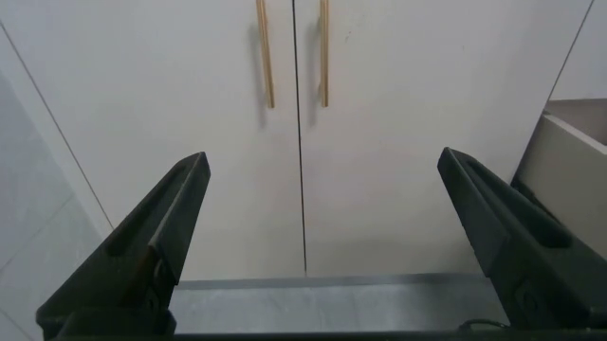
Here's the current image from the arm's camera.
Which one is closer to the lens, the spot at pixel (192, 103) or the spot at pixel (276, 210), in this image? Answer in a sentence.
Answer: From the camera's viewpoint, the closer of the spot at pixel (192, 103) and the spot at pixel (276, 210) is the spot at pixel (192, 103).
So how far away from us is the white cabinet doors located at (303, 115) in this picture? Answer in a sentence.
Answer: The camera sees the white cabinet doors located at (303, 115) at a depth of 49.0 centimeters.
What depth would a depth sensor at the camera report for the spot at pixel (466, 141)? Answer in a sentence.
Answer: The depth of the spot at pixel (466, 141) is 52.4 centimeters.
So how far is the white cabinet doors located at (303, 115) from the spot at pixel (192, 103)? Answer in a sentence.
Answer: The Euclidean distance from the white cabinet doors located at (303, 115) to the spot at pixel (192, 103) measures 17.3 centimeters.
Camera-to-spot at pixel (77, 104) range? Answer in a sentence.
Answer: The depth at the spot at pixel (77, 104) is 47.4 centimeters.
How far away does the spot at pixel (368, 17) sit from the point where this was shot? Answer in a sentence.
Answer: Relative to the camera, the spot at pixel (368, 17) sits at a depth of 40.9 centimeters.
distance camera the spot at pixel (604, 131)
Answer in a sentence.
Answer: The distance between the lens and the spot at pixel (604, 131) is 56.1 centimeters.
